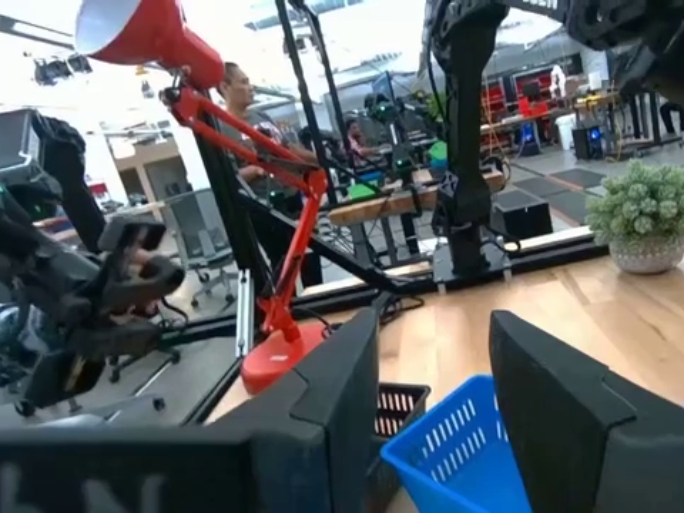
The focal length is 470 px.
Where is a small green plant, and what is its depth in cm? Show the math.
Position in the image: (651, 205)
Edge pixels: (640, 163), (651, 236)
Span in pixels = sqrt((651 - 640)^2 + (236 - 163)^2) = 74 px
Physical span: about 10.0 cm
Depth = focal length * physical span / span in pixels = 470 * 10.0 / 74 = 63.5 cm
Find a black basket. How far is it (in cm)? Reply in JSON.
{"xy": [402, 398], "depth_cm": 41.1}
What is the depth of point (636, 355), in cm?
47.2
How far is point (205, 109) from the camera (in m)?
0.558
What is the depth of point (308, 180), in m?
0.727
